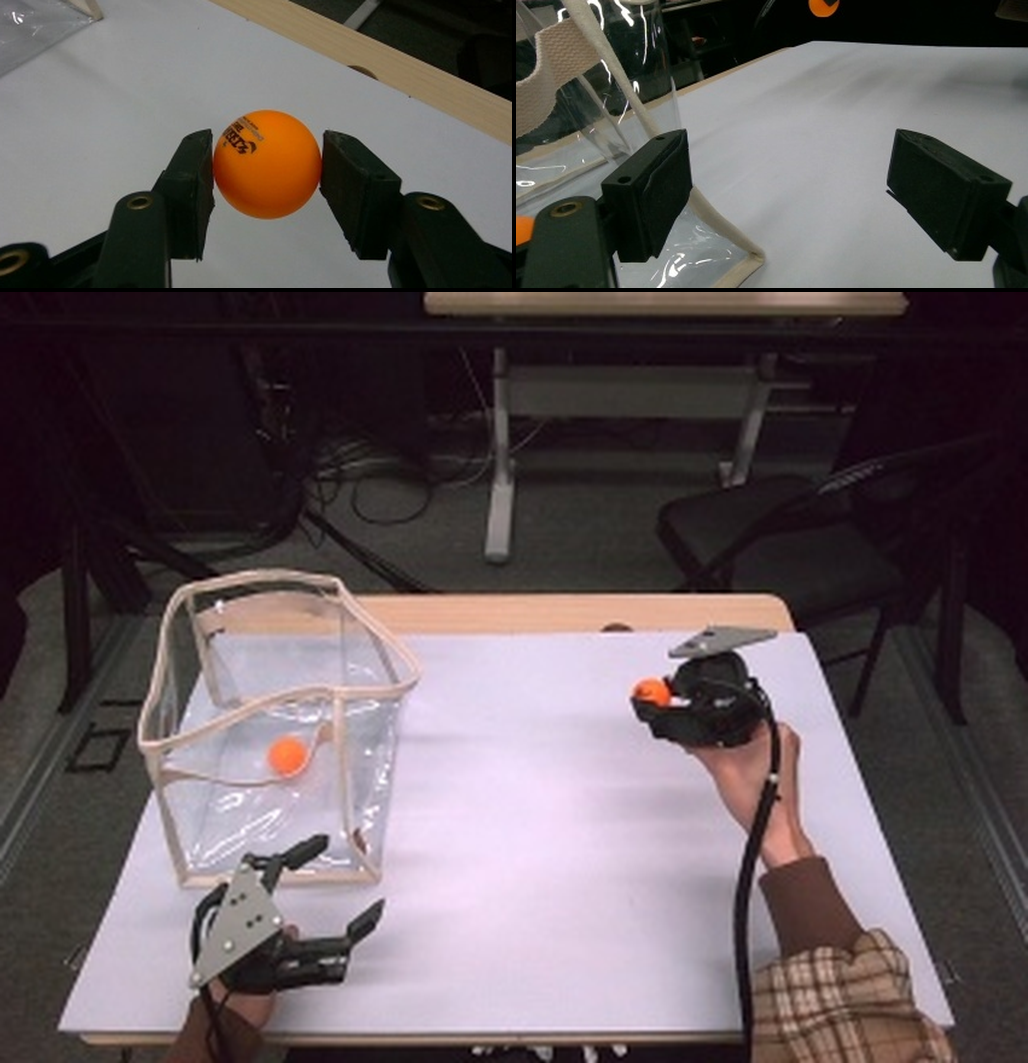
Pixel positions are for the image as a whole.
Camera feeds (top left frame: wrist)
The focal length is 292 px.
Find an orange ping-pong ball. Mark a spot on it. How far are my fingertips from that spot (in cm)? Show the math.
Where the fingertips would meet: at (267, 153), depth ≈ 11.2 cm
Orange ping-pong ball: at (266, 164), depth ≈ 8.2 cm
Ahead = object depth − fingertip depth = 8.2 − 11.2 = -3.0 cm
Right of the fingertips ≈ -0.2 cm
Down from the fingertips ≈ 0.1 cm
Total distance = √(ahead² + right² + down²) = √((-3.0)² + (-0.2)² + 0.1²) = 3.0 cm
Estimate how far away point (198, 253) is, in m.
0.076
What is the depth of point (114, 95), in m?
0.274
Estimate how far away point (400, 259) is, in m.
0.069
